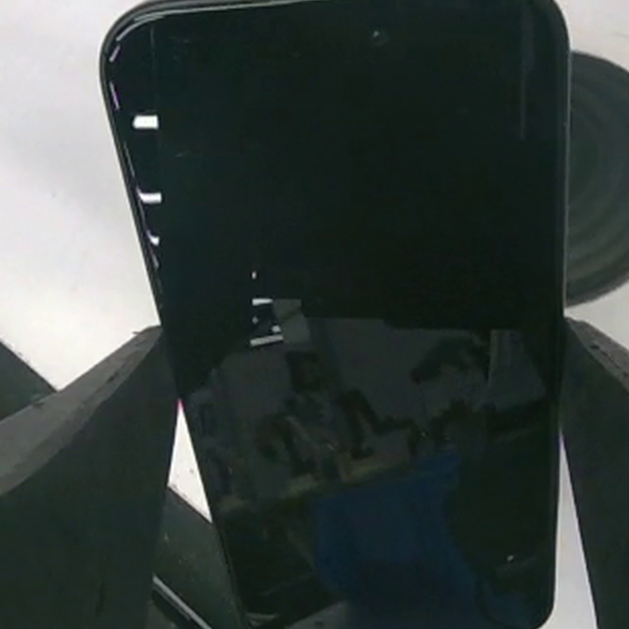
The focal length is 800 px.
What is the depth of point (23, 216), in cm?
42.4
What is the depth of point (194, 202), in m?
0.131
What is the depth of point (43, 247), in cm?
41.3
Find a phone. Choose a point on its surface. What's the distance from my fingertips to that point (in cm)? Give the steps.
Where the fingertips would meet: pixel (369, 343), depth ~ 14.9 cm
Phone: pixel (345, 147), depth ~ 12.6 cm
Ahead = object depth - fingertip depth = 12.6 - 14.9 = -2.3 cm
Right of the fingertips ~ -0.4 cm
Down from the fingertips ~ -3.4 cm
Total distance = sqrt(ahead**2 + right**2 + down**2) = sqrt((-2.3)**2 + (-0.4)**2 + (-3.4)**2) = 4.1 cm
